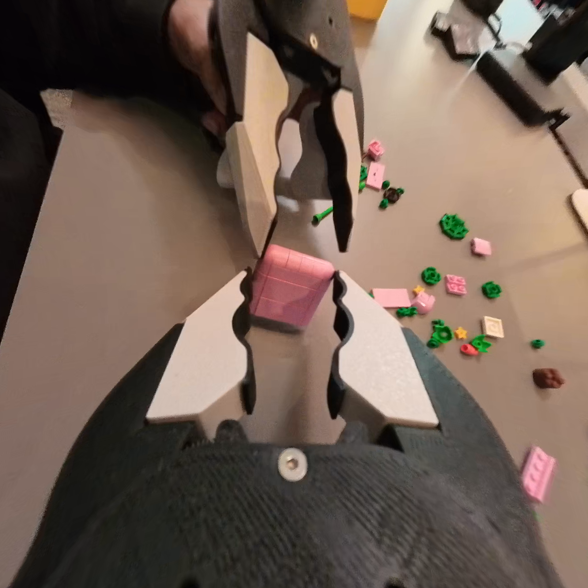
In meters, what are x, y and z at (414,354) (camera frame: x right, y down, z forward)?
(0.039, 0.020, 0.080)

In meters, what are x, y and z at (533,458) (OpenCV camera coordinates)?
(0.171, 0.118, 0.176)

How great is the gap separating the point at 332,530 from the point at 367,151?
30.5cm

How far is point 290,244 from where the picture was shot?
0.679 ft

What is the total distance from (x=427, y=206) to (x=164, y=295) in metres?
0.26

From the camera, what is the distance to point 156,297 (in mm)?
171

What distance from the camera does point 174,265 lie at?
0.595ft

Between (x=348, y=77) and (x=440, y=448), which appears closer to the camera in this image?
(x=440, y=448)

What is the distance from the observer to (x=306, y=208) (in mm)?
224

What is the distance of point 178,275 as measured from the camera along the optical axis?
0.589 ft

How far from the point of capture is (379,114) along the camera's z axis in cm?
29.3

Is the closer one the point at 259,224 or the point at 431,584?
the point at 431,584

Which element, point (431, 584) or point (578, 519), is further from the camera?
point (578, 519)

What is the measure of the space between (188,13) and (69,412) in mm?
254

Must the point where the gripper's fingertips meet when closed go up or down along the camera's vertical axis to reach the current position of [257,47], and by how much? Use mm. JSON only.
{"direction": "up", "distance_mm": 103}

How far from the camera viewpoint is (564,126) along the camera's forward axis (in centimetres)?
37.1

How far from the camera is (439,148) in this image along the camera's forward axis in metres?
0.29

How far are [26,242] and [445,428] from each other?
25.2cm

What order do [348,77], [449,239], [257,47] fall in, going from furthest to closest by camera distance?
[449,239] → [348,77] → [257,47]

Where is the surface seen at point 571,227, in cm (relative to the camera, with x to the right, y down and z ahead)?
(32.5, -7.8, 28.9)

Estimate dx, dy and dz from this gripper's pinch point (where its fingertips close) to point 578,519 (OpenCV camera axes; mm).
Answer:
(200, 173, 21)

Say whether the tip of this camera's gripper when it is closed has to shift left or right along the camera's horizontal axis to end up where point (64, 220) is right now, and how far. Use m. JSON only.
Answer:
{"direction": "left", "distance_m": 0.164}

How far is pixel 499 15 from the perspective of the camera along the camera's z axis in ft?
1.55

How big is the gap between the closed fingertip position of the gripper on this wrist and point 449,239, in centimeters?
18.4

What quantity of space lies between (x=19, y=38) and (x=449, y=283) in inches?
16.06

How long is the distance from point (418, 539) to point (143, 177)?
0.838 feet

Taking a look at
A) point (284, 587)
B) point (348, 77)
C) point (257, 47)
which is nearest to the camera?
point (284, 587)
